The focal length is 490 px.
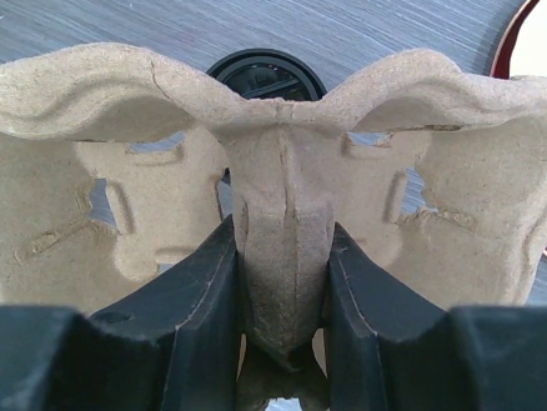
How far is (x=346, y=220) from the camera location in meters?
0.161

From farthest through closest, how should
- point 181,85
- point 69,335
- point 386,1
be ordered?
point 386,1, point 181,85, point 69,335

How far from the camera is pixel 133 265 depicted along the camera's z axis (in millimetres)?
172

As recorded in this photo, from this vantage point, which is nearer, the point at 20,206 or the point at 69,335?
the point at 69,335

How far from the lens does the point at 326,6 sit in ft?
1.317

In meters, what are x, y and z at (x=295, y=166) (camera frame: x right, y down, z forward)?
(0.005, -0.008, 0.102)

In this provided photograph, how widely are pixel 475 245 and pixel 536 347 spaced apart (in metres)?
0.128

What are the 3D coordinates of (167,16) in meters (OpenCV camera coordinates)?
(-0.086, -0.155, 0.394)

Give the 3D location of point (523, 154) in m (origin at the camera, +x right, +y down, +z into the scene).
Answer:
(0.071, -0.014, 0.134)

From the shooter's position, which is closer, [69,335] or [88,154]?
[69,335]

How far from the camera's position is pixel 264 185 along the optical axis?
0.105 metres

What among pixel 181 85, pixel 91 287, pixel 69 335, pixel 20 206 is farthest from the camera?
pixel 91 287

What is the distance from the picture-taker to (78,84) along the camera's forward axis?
0.333ft

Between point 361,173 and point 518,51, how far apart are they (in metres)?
0.301

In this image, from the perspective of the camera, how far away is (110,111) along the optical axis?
0.360 feet

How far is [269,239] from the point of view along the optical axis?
0.349ft

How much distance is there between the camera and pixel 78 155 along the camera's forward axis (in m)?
0.155

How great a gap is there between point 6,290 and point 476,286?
140mm

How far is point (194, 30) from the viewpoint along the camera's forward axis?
1.293 feet

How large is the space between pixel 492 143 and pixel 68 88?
4.49 inches

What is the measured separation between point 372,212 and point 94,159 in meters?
0.092

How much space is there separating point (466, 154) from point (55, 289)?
13.5 cm
